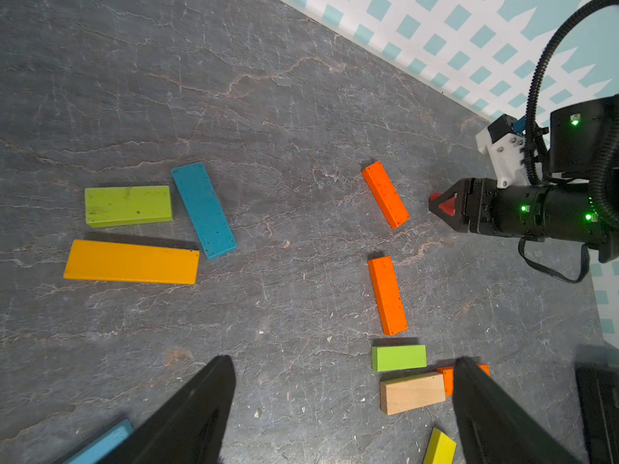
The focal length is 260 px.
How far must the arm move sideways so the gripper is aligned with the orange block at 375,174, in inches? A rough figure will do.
2 inches to the right
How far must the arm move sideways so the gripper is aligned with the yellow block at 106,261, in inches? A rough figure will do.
8 inches to the left
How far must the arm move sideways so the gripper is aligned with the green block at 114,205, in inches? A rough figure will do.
8 inches to the left
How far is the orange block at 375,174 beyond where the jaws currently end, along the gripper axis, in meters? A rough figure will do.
~0.29 meters
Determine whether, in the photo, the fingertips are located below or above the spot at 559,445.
above
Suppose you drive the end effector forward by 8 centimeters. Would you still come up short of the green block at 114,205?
yes
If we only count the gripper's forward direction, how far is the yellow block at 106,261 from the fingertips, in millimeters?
~114 millimeters
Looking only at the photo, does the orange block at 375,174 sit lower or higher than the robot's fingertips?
higher
